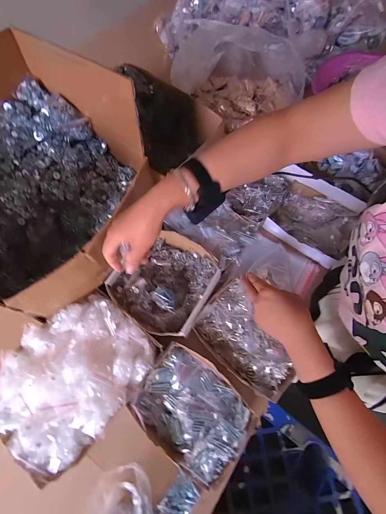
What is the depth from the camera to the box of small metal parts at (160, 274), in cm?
57.9
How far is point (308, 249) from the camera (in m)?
0.621
